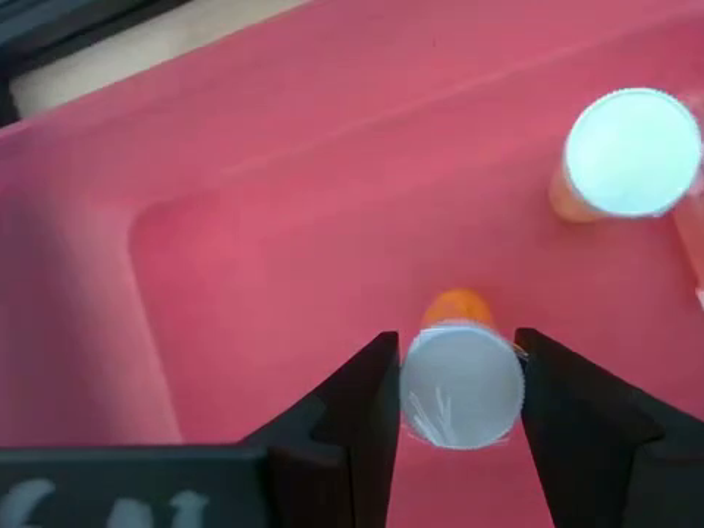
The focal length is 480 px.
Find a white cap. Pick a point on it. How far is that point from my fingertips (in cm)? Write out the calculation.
Where the fingertips would meet: pixel (456, 352), depth ~ 11.0 cm
White cap: pixel (634, 138), depth ~ 9.7 cm
Forward = object depth - fingertip depth = 9.7 - 11.0 = -1.3 cm
Right of the fingertips ~ 3.6 cm
Down from the fingertips ~ -4.6 cm
Total distance = sqrt(forward**2 + right**2 + down**2) = sqrt((-1.3)**2 + 3.6**2 + (-4.6)**2) = 6.0 cm
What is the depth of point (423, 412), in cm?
9.7
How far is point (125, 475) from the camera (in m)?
0.036
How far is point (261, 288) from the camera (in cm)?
18.3
